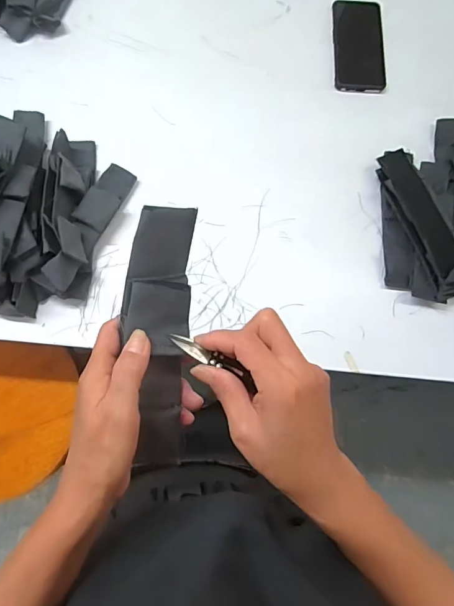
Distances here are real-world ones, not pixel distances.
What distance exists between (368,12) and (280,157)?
317mm

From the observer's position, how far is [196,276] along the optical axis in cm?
55.5

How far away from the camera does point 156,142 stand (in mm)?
591

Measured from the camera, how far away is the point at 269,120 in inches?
23.96

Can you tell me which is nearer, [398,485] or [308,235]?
[308,235]

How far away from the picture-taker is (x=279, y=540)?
0.947 feet

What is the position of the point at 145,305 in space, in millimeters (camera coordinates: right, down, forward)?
(-56, 1, 276)

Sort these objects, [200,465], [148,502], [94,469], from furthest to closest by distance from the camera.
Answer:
[200,465]
[148,502]
[94,469]

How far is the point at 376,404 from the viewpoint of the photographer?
133.5 centimetres

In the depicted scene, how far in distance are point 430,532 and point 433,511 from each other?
60 mm

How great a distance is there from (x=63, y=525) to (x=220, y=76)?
621mm

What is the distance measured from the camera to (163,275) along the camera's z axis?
28.0cm

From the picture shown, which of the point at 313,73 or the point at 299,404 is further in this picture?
the point at 313,73

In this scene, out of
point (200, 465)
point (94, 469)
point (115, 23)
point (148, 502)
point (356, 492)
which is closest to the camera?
point (94, 469)

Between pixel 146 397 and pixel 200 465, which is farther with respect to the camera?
pixel 200 465

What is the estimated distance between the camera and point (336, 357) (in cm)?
55.9

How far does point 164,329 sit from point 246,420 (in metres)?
0.080

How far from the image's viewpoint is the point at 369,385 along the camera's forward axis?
1.330 meters

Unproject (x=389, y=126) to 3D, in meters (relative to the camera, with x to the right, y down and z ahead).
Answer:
(0.241, -0.267, 0.611)

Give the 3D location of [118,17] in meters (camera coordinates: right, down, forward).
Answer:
(-0.178, -0.469, 0.618)

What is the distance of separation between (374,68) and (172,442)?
643 millimetres

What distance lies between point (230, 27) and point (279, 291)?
448 mm

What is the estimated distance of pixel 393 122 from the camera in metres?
0.614
